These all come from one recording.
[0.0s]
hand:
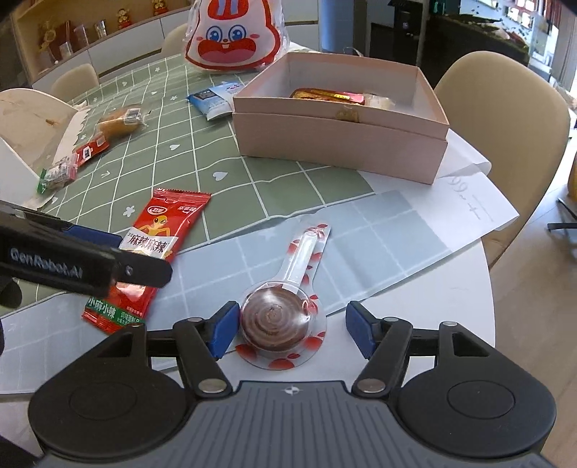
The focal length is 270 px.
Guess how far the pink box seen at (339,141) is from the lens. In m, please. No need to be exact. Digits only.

0.23

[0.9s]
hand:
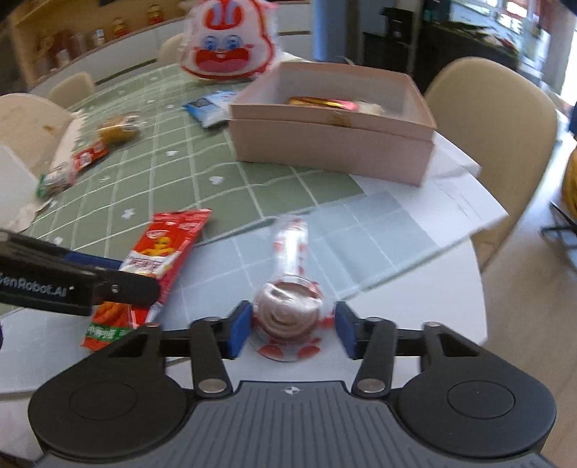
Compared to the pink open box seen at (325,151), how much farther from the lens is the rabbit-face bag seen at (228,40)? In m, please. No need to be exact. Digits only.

0.16

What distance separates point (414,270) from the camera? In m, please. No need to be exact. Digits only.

0.19

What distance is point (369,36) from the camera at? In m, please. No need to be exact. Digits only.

1.71

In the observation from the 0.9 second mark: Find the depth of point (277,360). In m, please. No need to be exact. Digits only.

0.14

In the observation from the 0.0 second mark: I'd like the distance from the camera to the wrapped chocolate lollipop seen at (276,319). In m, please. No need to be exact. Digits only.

0.13

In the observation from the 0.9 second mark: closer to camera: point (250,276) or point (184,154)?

point (250,276)

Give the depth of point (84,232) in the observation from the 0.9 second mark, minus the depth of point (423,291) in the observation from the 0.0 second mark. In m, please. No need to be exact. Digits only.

0.05

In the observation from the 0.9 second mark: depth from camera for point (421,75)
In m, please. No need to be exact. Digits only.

1.78

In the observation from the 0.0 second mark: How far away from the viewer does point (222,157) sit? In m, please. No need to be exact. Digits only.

0.27

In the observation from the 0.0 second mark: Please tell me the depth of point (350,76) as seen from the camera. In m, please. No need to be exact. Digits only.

0.33

